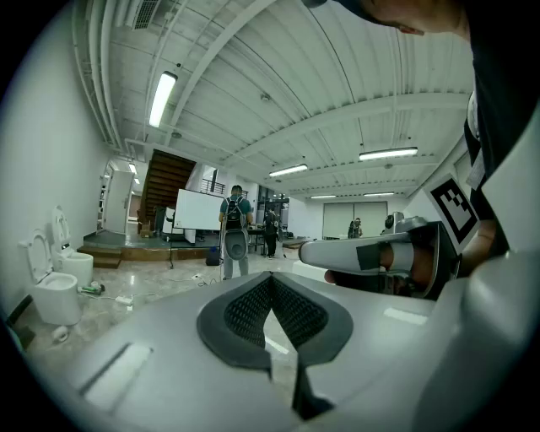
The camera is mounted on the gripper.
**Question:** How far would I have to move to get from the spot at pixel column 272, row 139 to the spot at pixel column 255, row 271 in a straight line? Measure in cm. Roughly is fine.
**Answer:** About 288 centimetres

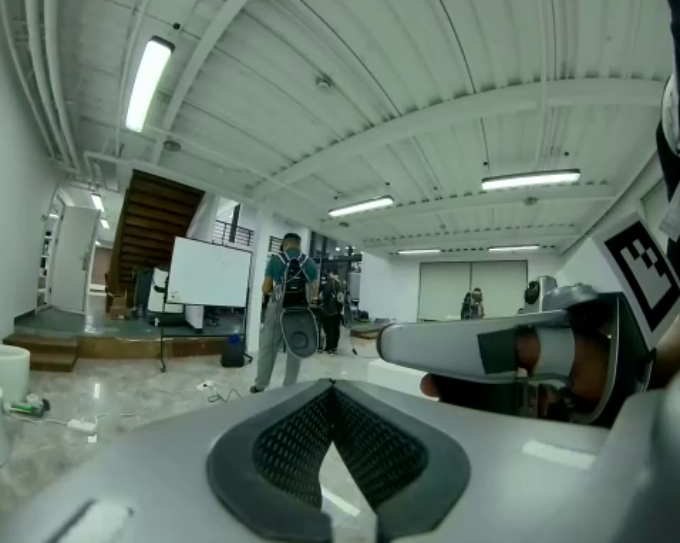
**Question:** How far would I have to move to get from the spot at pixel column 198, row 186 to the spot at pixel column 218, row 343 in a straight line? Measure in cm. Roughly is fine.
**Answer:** About 252 centimetres

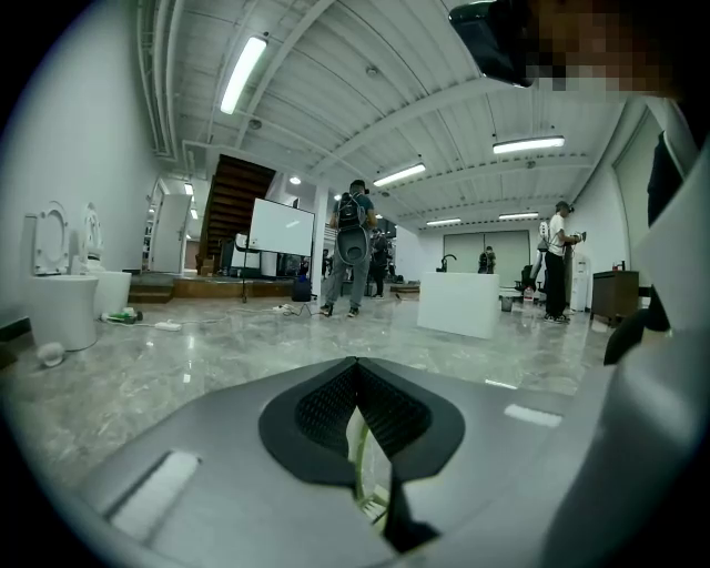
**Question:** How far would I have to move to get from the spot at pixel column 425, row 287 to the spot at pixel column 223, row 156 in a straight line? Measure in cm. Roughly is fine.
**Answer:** About 421 centimetres

